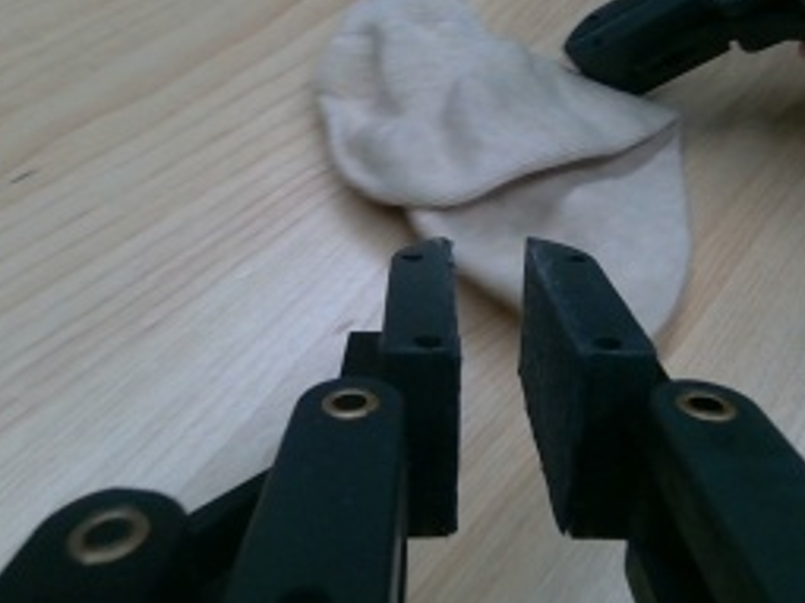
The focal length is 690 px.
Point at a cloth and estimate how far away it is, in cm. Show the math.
Pixel: (478, 137)
Endpoints: (320, 67), (687, 258)
Apparent size = √((687 - 320)² + (258 - 67)²) = 414 px
Real size ≈ 11.4 cm
Distance from the camera = focal length × real size / apparent size = 690 × 11.4 / 414 = 19.0 cm
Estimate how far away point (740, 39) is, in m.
0.180
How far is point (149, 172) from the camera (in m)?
0.185
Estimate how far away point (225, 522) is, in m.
0.066
